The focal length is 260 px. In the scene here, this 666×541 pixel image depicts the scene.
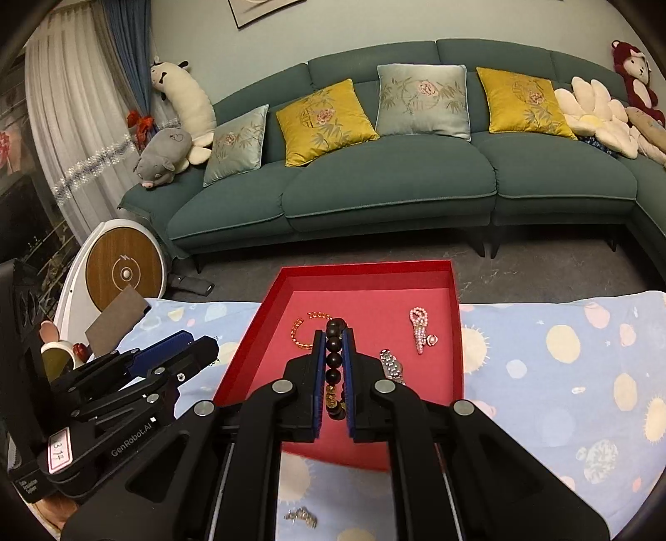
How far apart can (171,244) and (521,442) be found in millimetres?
1437

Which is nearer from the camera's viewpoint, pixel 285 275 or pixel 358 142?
pixel 285 275

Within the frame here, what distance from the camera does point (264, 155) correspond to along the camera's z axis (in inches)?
47.69

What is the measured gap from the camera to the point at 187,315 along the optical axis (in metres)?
0.418

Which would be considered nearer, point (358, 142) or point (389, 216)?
point (389, 216)

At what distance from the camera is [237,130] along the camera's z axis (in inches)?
44.26

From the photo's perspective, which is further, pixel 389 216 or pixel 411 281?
pixel 389 216

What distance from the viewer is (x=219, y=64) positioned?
1162 millimetres

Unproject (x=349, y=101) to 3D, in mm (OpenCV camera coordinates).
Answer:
(74, -762, 981)

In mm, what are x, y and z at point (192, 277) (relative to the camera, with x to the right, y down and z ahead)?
(-805, 43, 1313)

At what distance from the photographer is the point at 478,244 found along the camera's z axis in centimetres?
87.9

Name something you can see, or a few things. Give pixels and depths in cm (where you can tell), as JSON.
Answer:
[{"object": "cloth", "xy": [562, 375]}, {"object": "orange bead bracelet", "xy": [302, 333]}, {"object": "dark bead bracelet", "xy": [334, 360]}, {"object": "red tray", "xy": [250, 346], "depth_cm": 29.0}, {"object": "green sofa", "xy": [396, 183], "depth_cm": 70.5}, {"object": "silver watch", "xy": [391, 366], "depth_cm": 25.0}]

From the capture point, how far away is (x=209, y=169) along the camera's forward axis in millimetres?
1218

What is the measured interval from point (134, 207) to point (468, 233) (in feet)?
5.316

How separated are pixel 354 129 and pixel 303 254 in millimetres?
606

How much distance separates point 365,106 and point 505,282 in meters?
0.948

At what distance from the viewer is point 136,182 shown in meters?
1.154

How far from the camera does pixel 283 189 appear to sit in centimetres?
87.4
